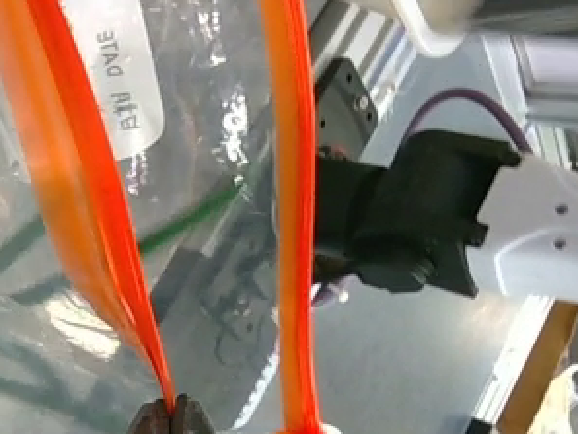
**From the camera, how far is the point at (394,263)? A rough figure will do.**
0.43 meters.

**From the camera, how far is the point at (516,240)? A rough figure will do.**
0.41 meters.

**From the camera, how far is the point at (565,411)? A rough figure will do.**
1.39 meters.

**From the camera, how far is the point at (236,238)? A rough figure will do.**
0.49 meters.

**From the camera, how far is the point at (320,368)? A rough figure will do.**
0.60 meters.

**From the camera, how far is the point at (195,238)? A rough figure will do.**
0.47 meters.

